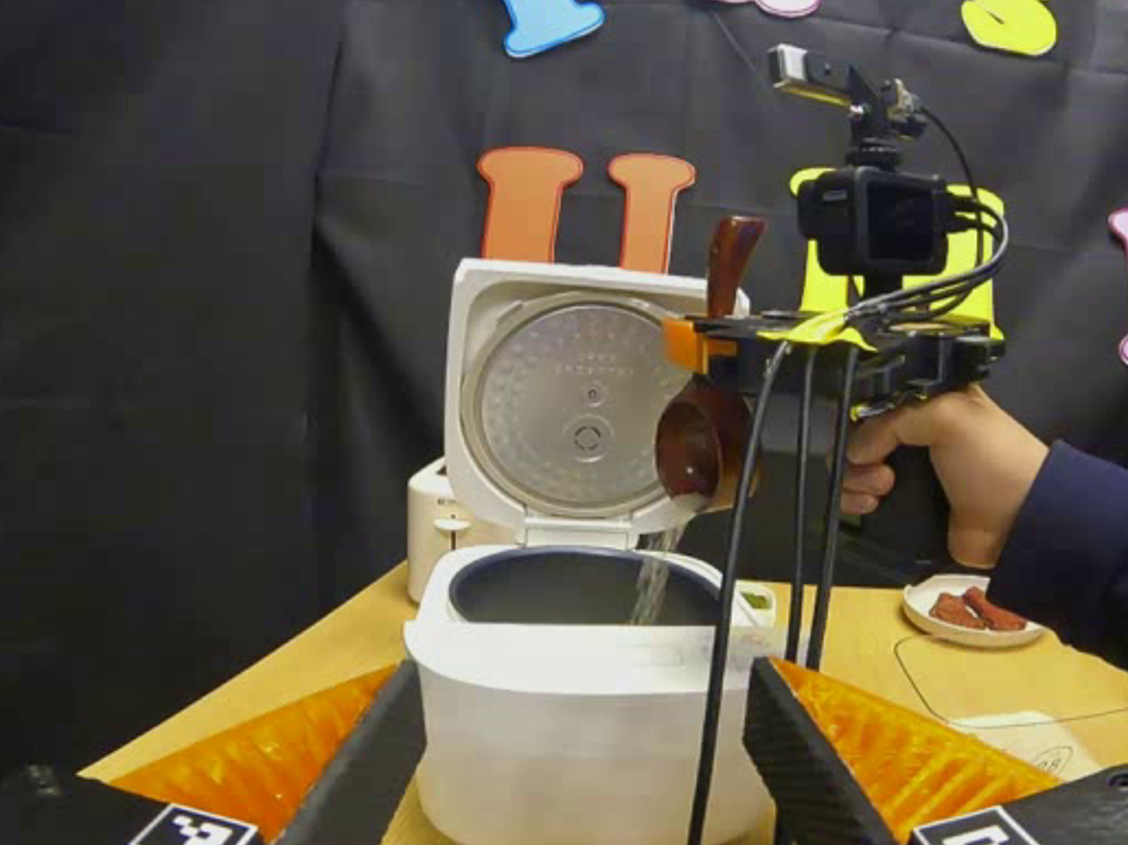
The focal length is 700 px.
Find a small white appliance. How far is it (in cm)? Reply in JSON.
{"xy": [561, 688], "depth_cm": 26.8}
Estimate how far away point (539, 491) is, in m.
0.54
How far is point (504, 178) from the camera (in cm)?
95.2
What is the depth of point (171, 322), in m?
0.70
